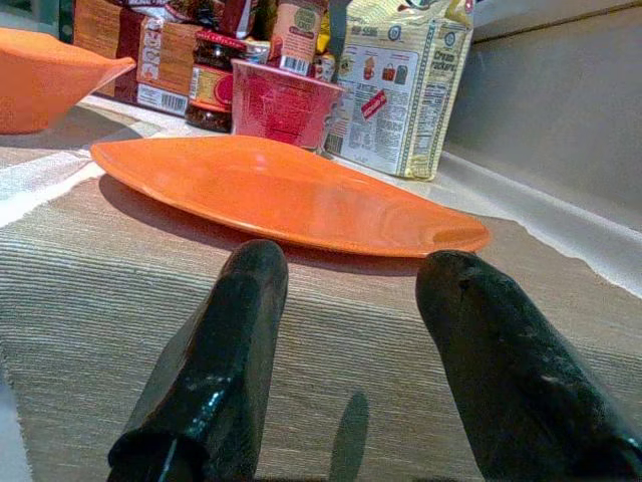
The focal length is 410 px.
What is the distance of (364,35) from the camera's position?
48.0 cm

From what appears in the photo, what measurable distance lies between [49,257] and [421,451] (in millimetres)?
169

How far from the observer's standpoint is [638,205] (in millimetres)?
294

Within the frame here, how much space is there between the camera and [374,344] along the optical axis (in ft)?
0.511

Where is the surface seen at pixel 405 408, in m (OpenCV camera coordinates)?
(0.036, 0.073, 0.169)

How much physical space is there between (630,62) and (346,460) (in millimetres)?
363

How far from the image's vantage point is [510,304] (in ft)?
0.235

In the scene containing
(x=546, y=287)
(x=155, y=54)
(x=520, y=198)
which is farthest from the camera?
(x=155, y=54)

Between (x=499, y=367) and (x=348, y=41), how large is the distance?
504 millimetres

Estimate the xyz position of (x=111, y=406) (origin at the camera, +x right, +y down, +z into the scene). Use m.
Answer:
(-0.084, 0.069, 0.162)

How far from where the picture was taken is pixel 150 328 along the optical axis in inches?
5.83

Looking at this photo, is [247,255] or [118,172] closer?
[247,255]

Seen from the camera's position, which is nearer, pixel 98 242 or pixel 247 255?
pixel 247 255

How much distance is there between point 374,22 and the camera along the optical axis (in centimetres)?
48.0

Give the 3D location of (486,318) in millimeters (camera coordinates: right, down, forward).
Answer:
(29, 15, 72)

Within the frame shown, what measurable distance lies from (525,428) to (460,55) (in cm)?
48.4

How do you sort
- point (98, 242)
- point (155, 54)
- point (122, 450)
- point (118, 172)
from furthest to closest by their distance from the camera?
1. point (155, 54)
2. point (118, 172)
3. point (98, 242)
4. point (122, 450)

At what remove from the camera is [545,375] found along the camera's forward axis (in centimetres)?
5.9

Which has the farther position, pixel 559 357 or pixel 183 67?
pixel 183 67

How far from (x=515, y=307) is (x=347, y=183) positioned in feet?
0.877

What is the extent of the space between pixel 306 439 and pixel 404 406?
4.5 cm

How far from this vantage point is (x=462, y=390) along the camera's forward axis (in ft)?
0.267

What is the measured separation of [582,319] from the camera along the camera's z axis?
192mm
